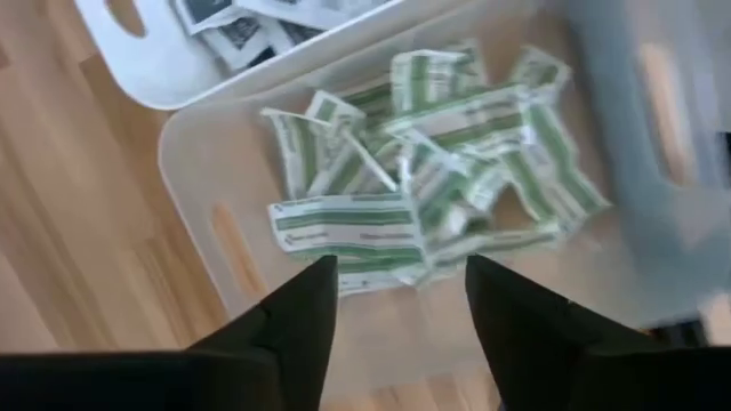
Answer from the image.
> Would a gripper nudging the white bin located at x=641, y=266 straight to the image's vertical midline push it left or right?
left
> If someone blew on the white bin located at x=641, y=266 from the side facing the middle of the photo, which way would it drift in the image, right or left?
right
